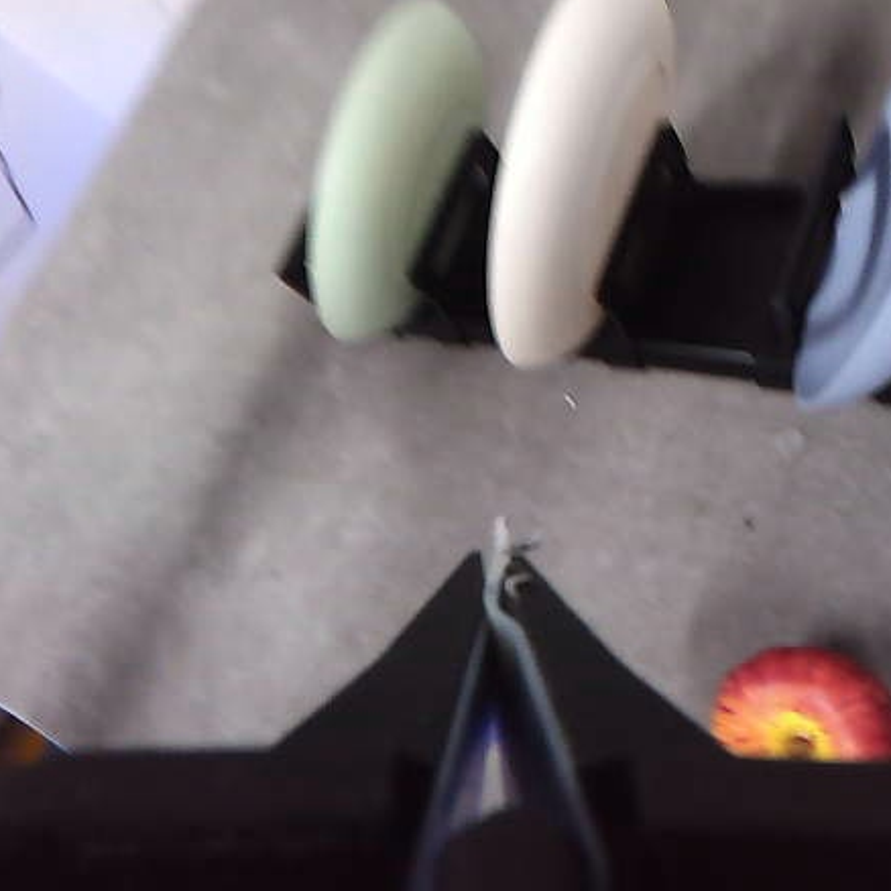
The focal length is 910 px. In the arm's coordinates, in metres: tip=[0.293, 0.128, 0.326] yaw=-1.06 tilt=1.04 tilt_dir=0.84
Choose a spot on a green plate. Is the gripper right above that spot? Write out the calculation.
Green plate: at (411, 102)
Going straight down, the gripper lands at: (861, 852)
Gap right in the image ≈ -0.122 m
Gap up in the image ≈ 0.326 m
Image right, in the arm's axes = (cos(yaw), sin(yaw)) = (cos(-1.06), sin(-1.06)) = (0.489, -0.872)
Image up, in the arm's axes = (-sin(yaw), cos(yaw)) = (0.872, 0.489)
Move = gap right * image right + gap up * image up = -0.122 * (0.489, -0.872) + 0.326 * (0.872, 0.489) = (0.225, 0.266) m
New position = tip + move = (0.293, 0.128) + (0.225, 0.266) = (0.518, 0.394) m
Distance to move = sqrt(0.225^2 + 0.266^2) = 0.348 m
Lined up (within 0.02 m)? 0.348 >= 0.02, so no
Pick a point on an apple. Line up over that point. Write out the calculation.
Apple: at (796, 702)
Going straight down, the gripper lands at: (861, 852)
Gap right in the image ≈ -0.004 m
Gap up in the image ≈ 0.042 m
Image right, in the arm's axes = (cos(yaw), sin(yaw)) = (cos(-1.06), sin(-1.06)) = (0.489, -0.872)
Image up, in the arm's axes = (-sin(yaw), cos(yaw)) = (0.872, 0.489)
Move = gap right * image right + gap up * image up = -0.004 * (0.489, -0.872) + 0.042 * (0.872, 0.489) = (0.035, 0.024) m
New position = tip + move = (0.293, 0.128) + (0.035, 0.024) = (0.328, 0.152) m
Distance to move = sqrt(0.035^2 + 0.024^2) = 0.042 m
Lined up to begin with (within 0.02 m)? 0.042 >= 0.02, so no
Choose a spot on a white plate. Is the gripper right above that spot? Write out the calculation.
White plate: at (588, 116)
Going straight down, the gripper lands at: (861, 852)
Gap right in the image ≈ -0.030 m
Gap up in the image ≈ 0.266 m
Image right, in the arm's axes = (cos(yaw), sin(yaw)) = (cos(-1.06), sin(-1.06)) = (0.489, -0.872)
Image up, in the arm's axes = (-sin(yaw), cos(yaw)) = (0.872, 0.489)
Move = gap right * image right + gap up * image up = -0.030 * (0.489, -0.872) + 0.266 * (0.872, 0.489) = (0.217, 0.156) m
New position = tip + move = (0.293, 0.128) + (0.217, 0.156) = (0.510, 0.284) m
Distance to move = sqrt(0.217^2 + 0.156^2) = 0.267 m
Lined up (within 0.02 m)? 0.267 >= 0.02, so no
